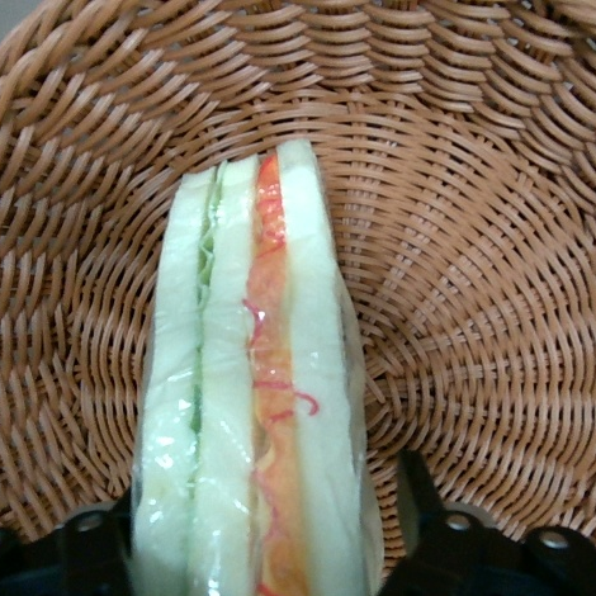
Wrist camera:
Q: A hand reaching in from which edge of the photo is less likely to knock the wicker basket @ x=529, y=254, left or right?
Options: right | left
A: left
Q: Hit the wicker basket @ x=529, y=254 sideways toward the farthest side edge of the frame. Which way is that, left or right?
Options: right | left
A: left
